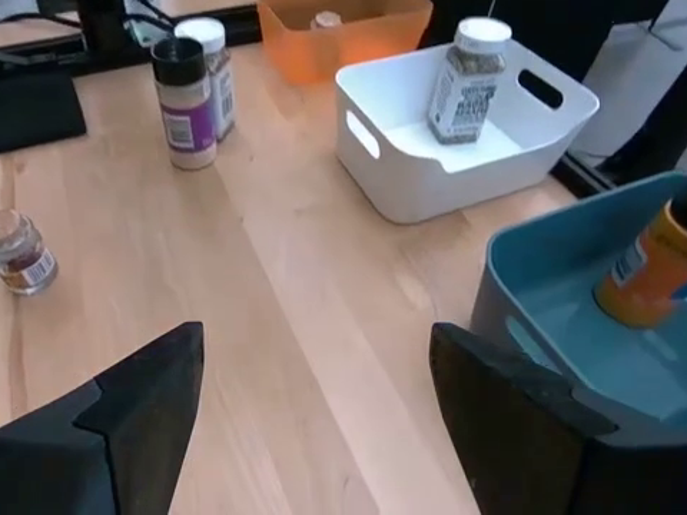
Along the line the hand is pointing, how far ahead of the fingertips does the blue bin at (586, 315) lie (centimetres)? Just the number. 21.3
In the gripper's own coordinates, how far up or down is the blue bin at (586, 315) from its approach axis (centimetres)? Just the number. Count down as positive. +10.4
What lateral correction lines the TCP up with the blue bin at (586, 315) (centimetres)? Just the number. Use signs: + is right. +22.2
